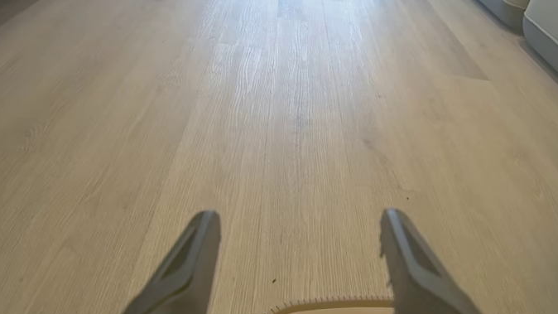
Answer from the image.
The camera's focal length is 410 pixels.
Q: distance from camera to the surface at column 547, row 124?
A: about 44.8 inches
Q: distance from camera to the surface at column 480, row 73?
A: about 54.3 inches
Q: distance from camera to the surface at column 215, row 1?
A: about 63.9 inches
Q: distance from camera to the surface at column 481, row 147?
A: about 39.5 inches
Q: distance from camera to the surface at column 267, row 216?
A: about 29.4 inches
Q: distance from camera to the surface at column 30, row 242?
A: about 26.0 inches
